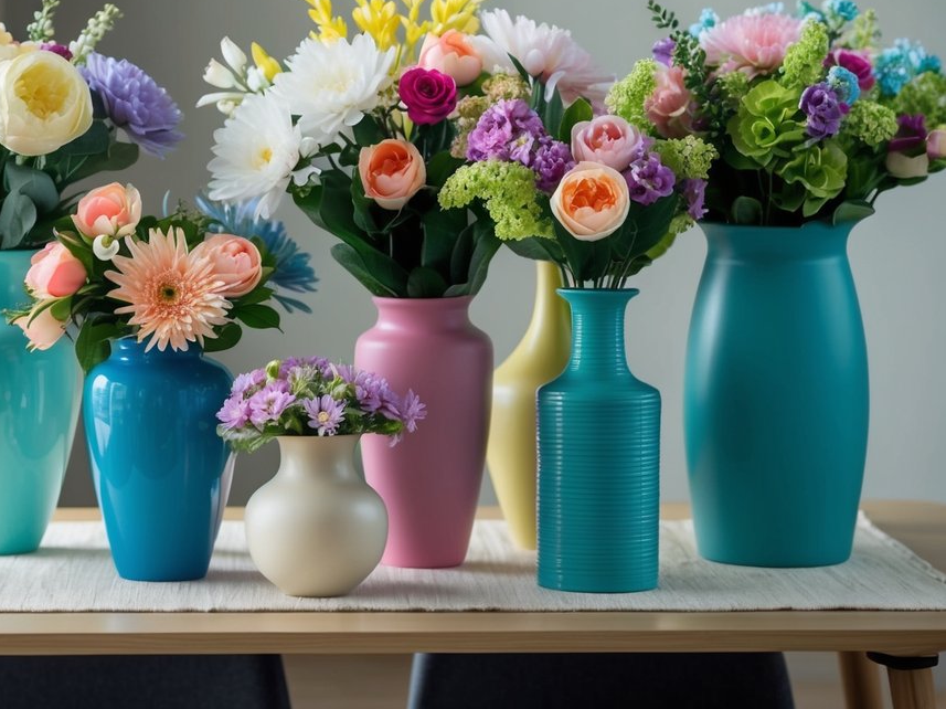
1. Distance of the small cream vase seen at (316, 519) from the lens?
Around 6.3 ft.
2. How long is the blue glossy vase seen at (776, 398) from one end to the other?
It comes to about 1.0 ft.
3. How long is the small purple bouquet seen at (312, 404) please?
My estimate is 0.6 ft.
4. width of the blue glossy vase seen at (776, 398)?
I'd say 0.5 ft.
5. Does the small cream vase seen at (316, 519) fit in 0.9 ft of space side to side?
Yes.
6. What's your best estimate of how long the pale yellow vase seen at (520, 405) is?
It comes to about 0.9 ft.
